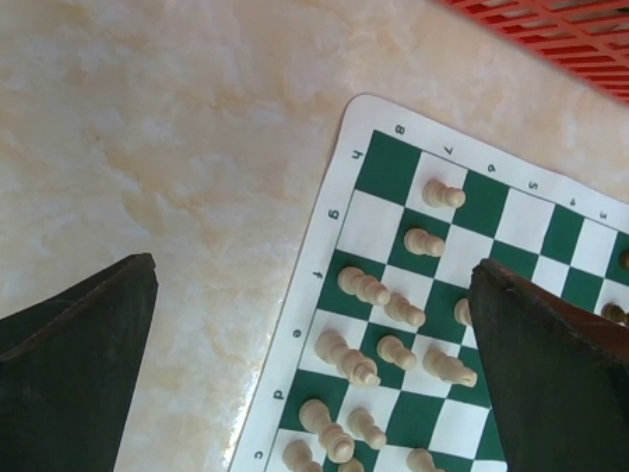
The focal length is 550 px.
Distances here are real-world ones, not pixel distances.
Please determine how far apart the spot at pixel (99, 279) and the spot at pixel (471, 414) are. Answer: ~32.0 centimetres
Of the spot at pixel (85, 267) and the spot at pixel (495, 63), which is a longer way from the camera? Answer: I'd go with the spot at pixel (495, 63).
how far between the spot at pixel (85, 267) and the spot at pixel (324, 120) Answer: Estimated: 15.1 centimetres.
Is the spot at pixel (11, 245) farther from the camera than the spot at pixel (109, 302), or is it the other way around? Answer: The spot at pixel (11, 245).
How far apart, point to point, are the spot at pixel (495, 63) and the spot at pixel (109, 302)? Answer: I'd say 30.9 centimetres.
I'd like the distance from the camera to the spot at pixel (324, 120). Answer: I'd estimate 31.1 centimetres.
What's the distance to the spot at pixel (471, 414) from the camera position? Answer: It's 38.1 centimetres away.
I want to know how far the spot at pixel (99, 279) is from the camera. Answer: Approximately 12.4 centimetres.
